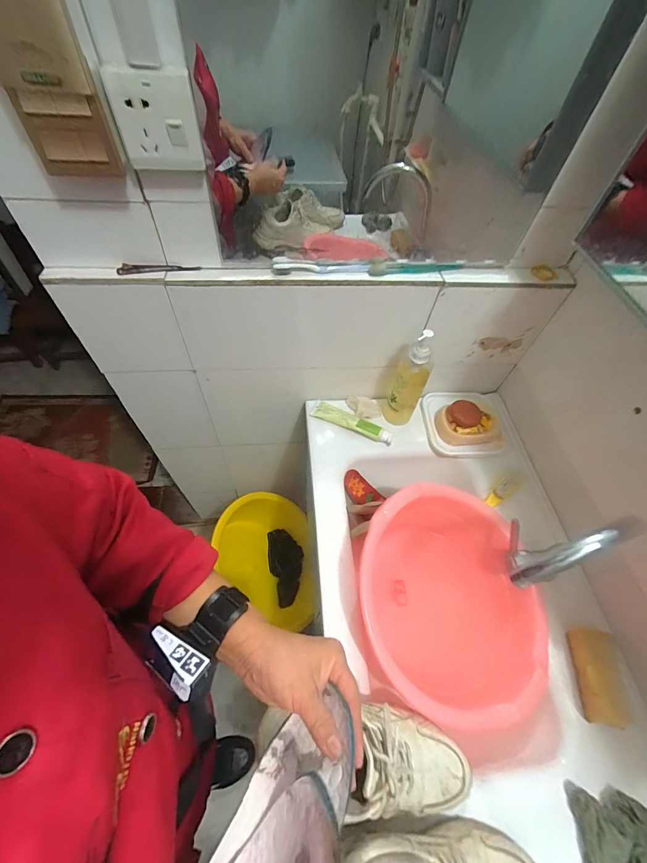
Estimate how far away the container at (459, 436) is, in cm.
77.6
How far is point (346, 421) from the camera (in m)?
0.755
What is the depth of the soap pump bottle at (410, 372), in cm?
71.0
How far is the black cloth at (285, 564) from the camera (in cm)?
107.7
